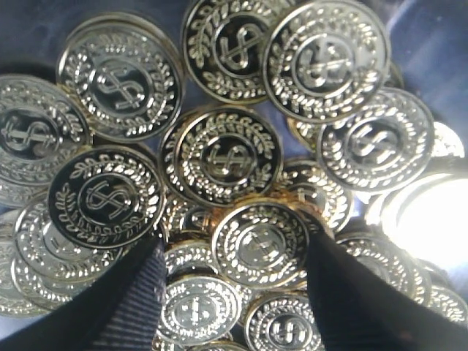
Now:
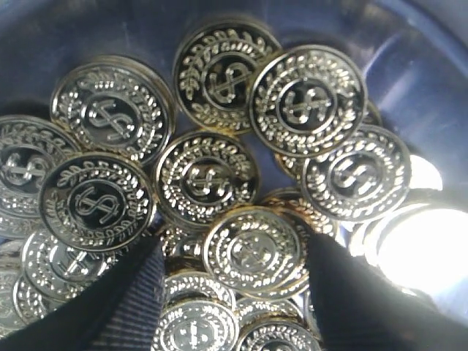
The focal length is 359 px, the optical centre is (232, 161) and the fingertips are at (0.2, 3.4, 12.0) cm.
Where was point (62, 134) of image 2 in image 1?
[67, 100]
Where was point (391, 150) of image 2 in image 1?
[414, 115]
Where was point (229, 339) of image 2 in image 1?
[231, 317]
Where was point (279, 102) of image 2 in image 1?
[295, 61]
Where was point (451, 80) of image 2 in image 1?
out of view
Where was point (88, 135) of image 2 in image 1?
[95, 102]
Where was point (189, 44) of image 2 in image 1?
[197, 6]
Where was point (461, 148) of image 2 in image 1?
out of view
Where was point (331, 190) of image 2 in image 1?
[348, 159]
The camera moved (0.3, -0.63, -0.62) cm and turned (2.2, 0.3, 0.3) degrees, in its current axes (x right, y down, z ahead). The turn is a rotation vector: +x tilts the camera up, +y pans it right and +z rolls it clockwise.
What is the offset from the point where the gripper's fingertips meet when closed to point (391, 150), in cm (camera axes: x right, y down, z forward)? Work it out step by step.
Same point in image 1: (414, 115)
Lens distortion: small
Corrected for the turn = (414, 115) rotated by (-2.2, -0.3, -0.3) degrees = (411, 128)
Shift in y = 128 − 150 = -22 px
Pixels from centre = 128 − 161 = -33 px
Depth = (focal length × move down − pixels from centre × move ahead) / shift = (359 × (-0.63) − (-33) × (-0.62)) / (-22) = (-226.17 − 20.46) / (-22) = -246.63 / (-22) = 11.2 cm
Right of the camera = (x − centre x) × depth / focal length = (391 − 232) × 11.2 / 359 = 5.0 cm
Down from the camera = (y − centre y) × depth / focal length = (150 − 161) × 11.2 / 359 = -0.3 cm
Offset = (right, down, depth) − fingertips = (5.0, -0.3, 11.2) − (0.2, 3.4, 12.0) = (4.8, -3.7, -0.8) cm
Between the fingers? no
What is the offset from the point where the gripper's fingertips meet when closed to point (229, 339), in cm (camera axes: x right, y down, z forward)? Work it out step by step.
Same point in image 1: (231, 317)
Lens distortion: small
Corrected for the turn = (231, 317) rotated by (-2.2, -0.3, -0.3) degrees = (230, 334)
Shift in y = 334 − 339 = -5 px, too small to triangulate
Depth ≈ 14.1 cm
Right of the camera = (x − centre x) × depth / focal length = (229 − 232) × 14.1 / 359 = -0.1 cm
Down from the camera = (y − centre y) × depth / focal length = (339 − 161) × 14.1 / 359 = 7.0 cm
Offset = (right, down, depth) − fingertips = (-0.1, 7.0, 14.1) − (0.2, 3.4, 12.0) = (-0.3, 3.6, 2.1) cm
Between the fingers? no
